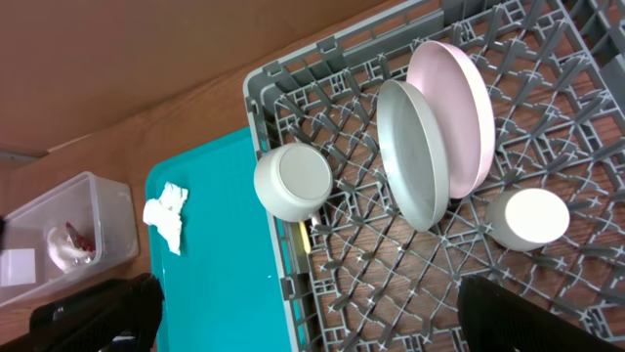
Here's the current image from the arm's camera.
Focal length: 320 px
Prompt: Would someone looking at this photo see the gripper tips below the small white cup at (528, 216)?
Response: yes

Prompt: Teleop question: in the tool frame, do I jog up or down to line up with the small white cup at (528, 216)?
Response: down

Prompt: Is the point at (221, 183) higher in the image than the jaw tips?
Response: yes

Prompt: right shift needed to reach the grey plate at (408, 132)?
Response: yes

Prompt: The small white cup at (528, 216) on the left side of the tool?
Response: no

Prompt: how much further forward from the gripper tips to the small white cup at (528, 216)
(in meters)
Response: 0.210 m

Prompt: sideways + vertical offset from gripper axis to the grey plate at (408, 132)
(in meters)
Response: 0.121 m to the right and 0.046 m down

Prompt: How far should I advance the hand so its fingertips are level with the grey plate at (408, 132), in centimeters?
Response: 31.1 cm

